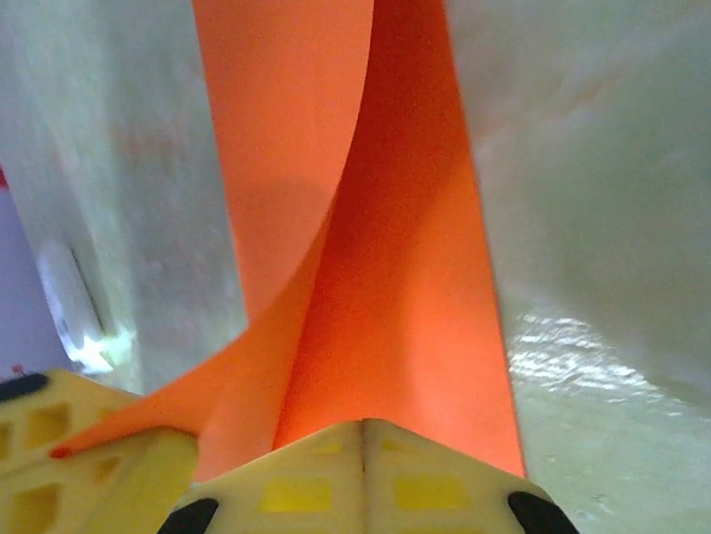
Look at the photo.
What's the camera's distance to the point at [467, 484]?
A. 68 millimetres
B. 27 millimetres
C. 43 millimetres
A.

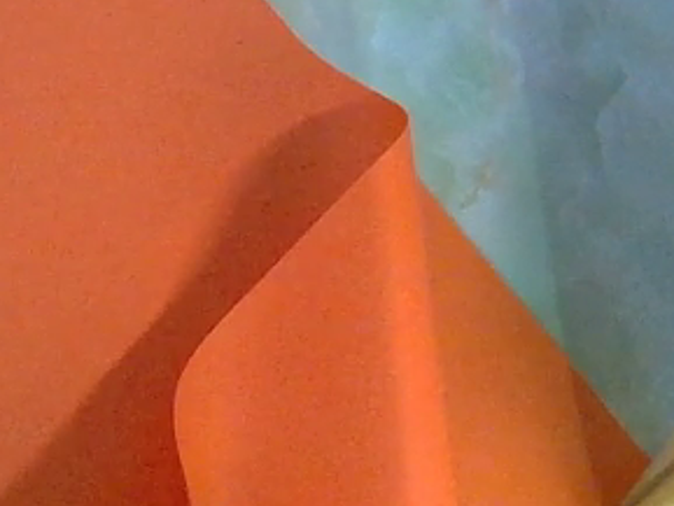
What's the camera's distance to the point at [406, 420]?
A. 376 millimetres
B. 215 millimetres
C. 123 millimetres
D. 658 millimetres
C.

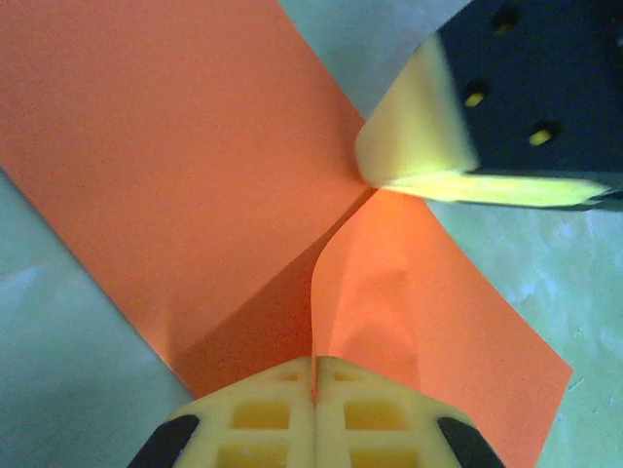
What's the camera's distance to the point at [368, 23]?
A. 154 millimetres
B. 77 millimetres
A.

